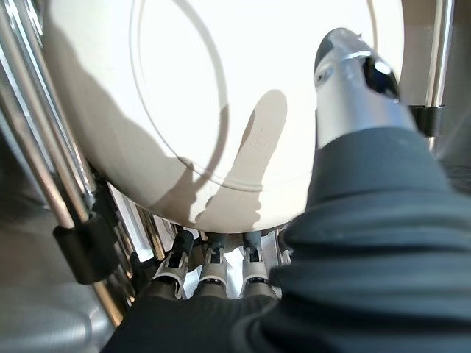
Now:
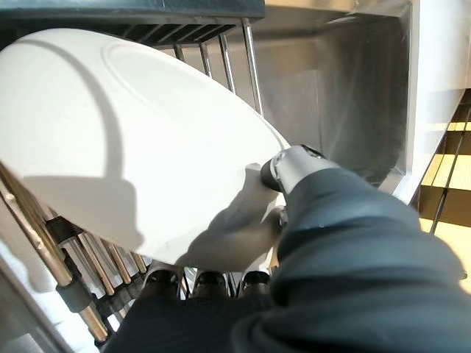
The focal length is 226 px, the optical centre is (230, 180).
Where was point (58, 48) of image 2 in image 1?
out of view
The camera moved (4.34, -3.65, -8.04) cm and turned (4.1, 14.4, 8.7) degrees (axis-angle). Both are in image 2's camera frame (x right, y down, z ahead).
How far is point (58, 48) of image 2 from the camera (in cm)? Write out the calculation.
Match in image 1: out of view, so can't triangulate
Estimated depth ≈ 9.6 cm
